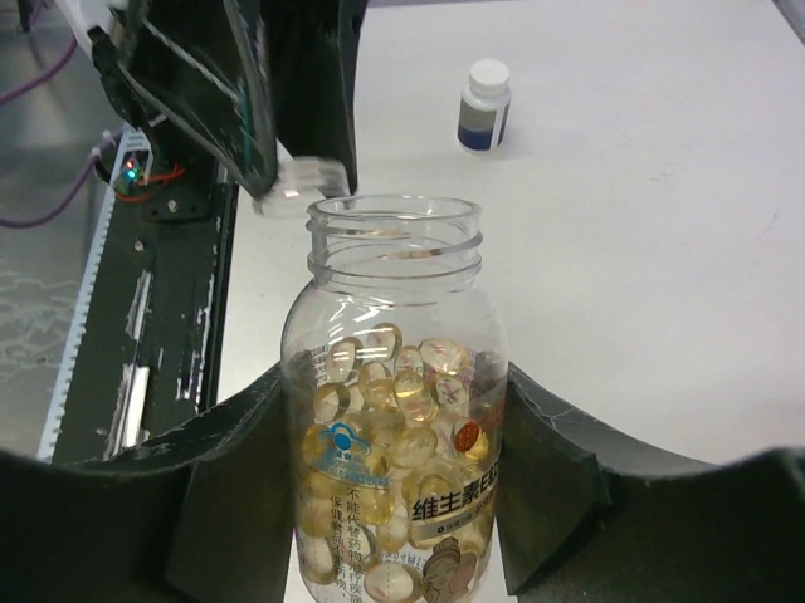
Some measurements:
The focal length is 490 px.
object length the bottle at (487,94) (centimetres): 8.9
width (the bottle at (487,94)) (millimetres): 47
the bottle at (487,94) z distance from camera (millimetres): 477
